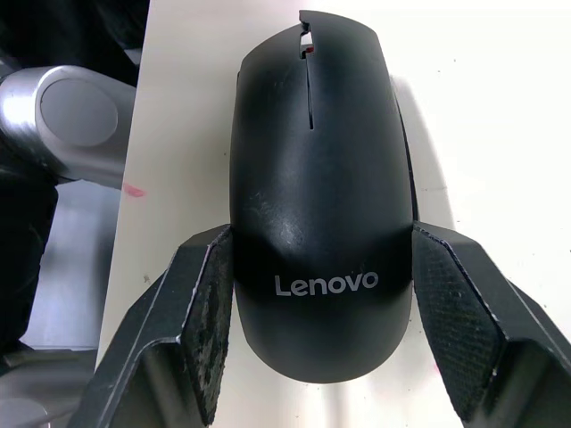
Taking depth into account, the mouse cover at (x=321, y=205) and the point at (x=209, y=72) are 9.4 cm apart.
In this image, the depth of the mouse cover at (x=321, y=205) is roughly 8.8 cm.
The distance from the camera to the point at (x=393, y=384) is 11.6 cm.
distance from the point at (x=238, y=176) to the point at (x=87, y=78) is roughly 24.4 cm
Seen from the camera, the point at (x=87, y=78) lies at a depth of 27.4 cm.
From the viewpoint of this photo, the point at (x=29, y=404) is 25.2 cm away.
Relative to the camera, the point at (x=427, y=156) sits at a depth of 13.6 cm.
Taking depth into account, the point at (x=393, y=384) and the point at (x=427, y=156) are 8.4 cm apart.
